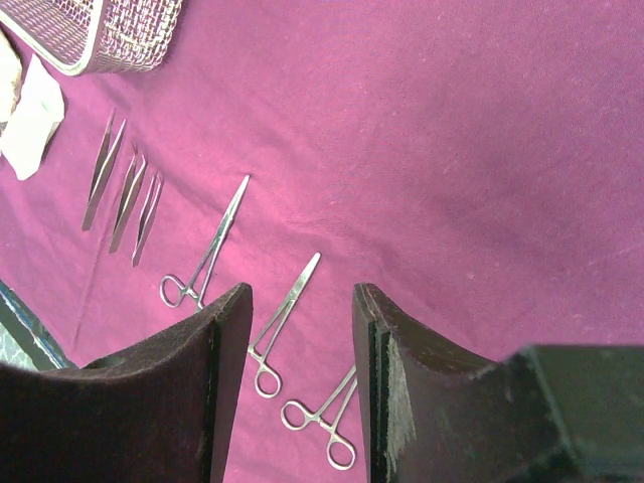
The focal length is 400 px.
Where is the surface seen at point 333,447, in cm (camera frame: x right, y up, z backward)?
(0.9, -15.9, -31.0)

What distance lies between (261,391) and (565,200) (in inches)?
10.39

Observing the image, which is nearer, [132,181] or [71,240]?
[132,181]

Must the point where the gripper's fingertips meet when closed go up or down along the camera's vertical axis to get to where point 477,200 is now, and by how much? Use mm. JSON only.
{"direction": "up", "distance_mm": 42}

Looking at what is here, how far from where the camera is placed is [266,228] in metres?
0.293

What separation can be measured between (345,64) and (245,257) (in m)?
0.157

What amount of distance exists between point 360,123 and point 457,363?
19.8cm

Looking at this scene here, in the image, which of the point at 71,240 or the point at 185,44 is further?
the point at 71,240

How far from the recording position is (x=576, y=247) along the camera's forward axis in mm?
204

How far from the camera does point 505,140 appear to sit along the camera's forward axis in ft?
0.684

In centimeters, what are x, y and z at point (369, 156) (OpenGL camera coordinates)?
(2.9, 5.5, -24.5)

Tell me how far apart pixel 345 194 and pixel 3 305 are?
21.05 inches

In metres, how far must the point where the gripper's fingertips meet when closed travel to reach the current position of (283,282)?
0.150

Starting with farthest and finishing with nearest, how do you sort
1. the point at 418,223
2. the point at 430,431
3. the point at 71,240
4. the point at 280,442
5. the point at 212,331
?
the point at 71,240 > the point at 280,442 > the point at 418,223 > the point at 212,331 > the point at 430,431

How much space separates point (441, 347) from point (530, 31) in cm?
18.5

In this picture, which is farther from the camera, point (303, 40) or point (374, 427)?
point (303, 40)

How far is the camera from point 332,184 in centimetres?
26.1

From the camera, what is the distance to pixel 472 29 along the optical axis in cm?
20.5

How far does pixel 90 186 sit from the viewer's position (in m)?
0.380

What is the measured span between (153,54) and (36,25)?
0.095 meters

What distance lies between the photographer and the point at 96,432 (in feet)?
0.163

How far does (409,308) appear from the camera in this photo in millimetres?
254

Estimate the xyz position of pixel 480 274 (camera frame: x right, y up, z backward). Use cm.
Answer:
(9.2, -1.7, -22.9)

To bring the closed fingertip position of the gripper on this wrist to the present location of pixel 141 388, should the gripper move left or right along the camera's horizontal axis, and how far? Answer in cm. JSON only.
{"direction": "left", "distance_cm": 1.7}

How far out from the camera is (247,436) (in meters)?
0.354

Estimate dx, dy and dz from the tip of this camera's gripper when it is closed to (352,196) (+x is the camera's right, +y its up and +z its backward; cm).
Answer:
(2.7, 4.8, -10.7)

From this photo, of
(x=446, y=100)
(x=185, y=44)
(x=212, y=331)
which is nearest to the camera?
(x=212, y=331)
